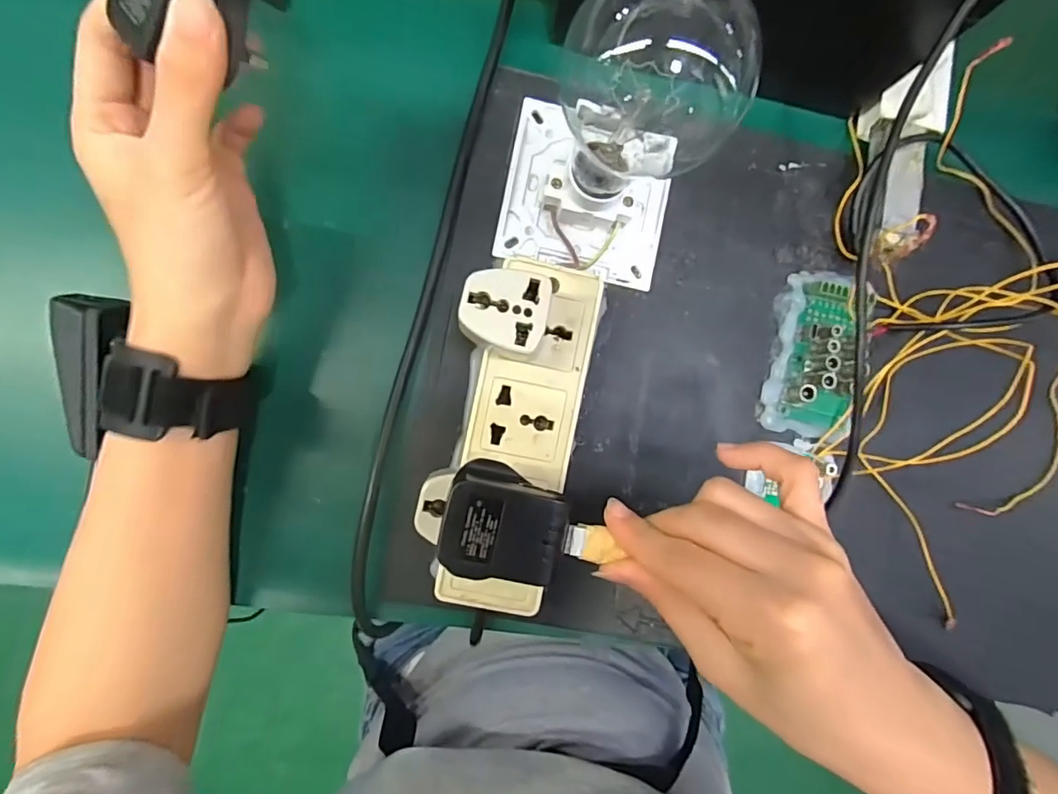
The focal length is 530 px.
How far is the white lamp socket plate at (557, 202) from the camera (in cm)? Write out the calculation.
Edge pixels: (531, 97), (497, 258)
Real size ≈ 8.7 cm
Size in the image = sqrt((531 - 497)^2 + (258 - 97)^2) = 165 px
Depth = focal length * real size / size in the image = 530 * 8.7 / 165 = 27.9 cm
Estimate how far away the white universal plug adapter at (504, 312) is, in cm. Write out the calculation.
Edge pixels: (457, 310), (549, 310)
Real size ≈ 4.2 cm
Size in the image = 549 - 457 = 92 px
Depth = focal length * real size / size in the image = 530 * 4.2 / 92 = 24.2 cm
